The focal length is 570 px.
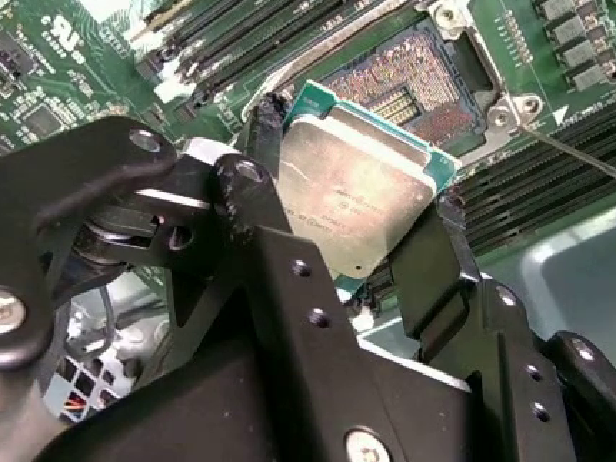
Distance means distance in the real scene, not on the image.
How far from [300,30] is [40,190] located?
142 mm

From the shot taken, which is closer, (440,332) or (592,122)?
(440,332)

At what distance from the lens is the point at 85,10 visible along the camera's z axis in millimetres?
203

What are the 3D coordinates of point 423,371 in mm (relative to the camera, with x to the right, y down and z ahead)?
(19, 23, 93)

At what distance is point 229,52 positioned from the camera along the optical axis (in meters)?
0.207

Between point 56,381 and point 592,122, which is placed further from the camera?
point 56,381

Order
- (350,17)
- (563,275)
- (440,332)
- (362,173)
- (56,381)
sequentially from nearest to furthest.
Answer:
(440,332)
(362,173)
(350,17)
(563,275)
(56,381)

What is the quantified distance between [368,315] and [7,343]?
8.37 inches

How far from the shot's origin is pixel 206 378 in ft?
0.239

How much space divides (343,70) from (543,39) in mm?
74

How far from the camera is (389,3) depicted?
196 millimetres

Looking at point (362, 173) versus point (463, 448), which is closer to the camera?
point (463, 448)

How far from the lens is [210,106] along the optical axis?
223 millimetres

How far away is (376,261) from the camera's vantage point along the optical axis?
0.156m

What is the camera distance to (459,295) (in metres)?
0.124

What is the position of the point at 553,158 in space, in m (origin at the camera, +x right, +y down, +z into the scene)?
(0.101, -0.030, 0.231)

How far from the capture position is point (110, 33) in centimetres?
20.8

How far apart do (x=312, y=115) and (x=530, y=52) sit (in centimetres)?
10.8

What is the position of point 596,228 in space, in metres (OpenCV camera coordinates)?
(0.127, -0.001, 0.247)

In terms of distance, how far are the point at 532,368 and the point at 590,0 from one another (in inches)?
6.14

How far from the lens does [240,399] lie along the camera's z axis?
7.2cm

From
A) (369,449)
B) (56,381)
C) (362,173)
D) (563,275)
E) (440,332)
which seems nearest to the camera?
(369,449)

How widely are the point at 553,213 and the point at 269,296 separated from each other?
20.0 centimetres
